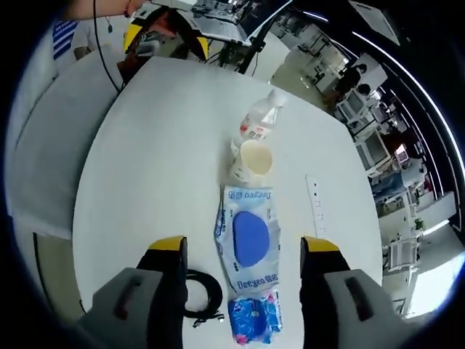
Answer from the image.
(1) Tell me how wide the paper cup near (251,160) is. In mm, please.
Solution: roughly 63 mm
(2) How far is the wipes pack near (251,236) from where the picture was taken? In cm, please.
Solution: I'd say 27.3 cm.
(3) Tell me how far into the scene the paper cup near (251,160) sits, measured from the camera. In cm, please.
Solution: I'd say 26.8 cm.
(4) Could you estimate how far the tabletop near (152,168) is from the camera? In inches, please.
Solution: The depth is 10.5 in.
